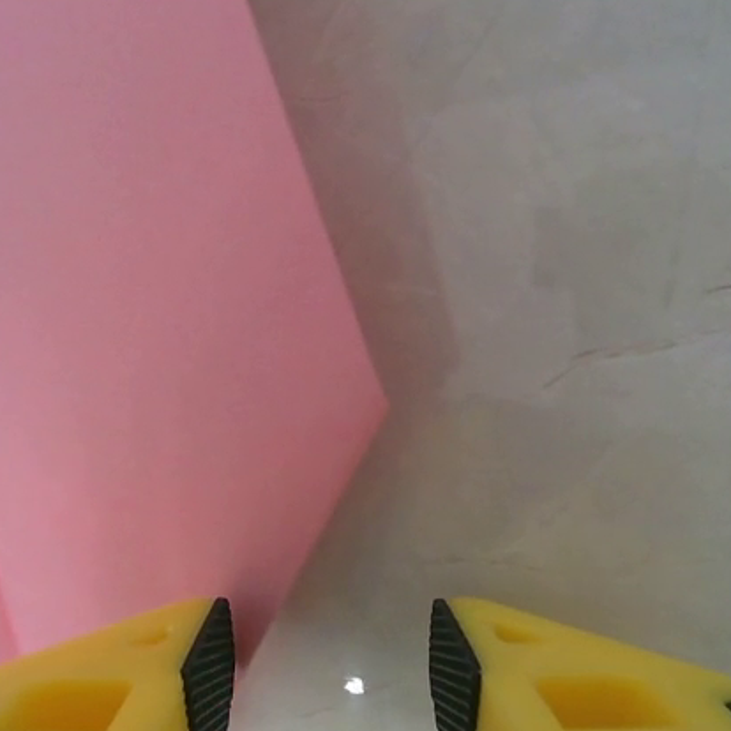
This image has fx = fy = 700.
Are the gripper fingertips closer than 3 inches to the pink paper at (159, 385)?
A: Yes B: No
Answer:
A: Yes
